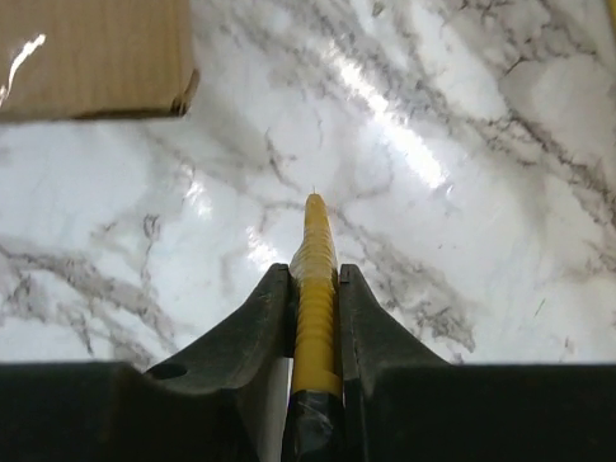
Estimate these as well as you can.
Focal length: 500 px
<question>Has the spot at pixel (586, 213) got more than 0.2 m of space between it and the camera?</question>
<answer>Yes</answer>
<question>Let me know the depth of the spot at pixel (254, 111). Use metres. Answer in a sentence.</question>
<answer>The estimated depth of the spot at pixel (254, 111) from the camera is 0.237 m.</answer>
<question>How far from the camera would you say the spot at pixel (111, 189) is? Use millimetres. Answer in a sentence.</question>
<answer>In camera coordinates, the spot at pixel (111, 189) has a depth of 244 mm.</answer>
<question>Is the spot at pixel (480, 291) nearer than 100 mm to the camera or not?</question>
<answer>No</answer>
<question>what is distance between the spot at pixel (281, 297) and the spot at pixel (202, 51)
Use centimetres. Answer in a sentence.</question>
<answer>The distance separating the spot at pixel (281, 297) and the spot at pixel (202, 51) is roughly 15.0 cm.</answer>
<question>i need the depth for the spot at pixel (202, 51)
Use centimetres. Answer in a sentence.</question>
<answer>The z-distance from the camera to the spot at pixel (202, 51) is 22.4 cm.</answer>
